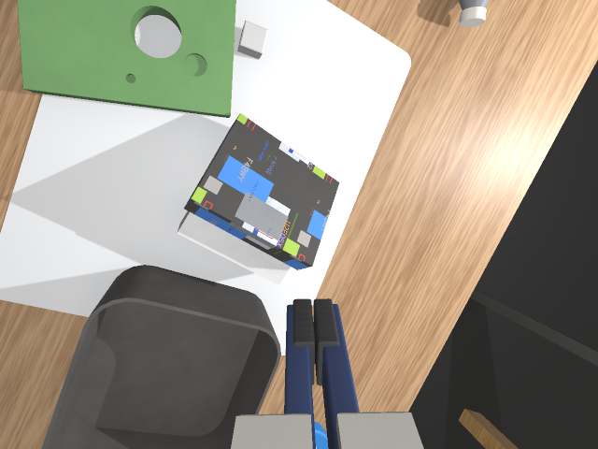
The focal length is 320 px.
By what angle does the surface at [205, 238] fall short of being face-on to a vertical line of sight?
0 degrees

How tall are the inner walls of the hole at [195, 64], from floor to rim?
0.2 inches

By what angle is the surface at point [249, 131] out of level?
30 degrees

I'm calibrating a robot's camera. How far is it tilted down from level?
69 degrees

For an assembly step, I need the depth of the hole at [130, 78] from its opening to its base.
0.2 inches

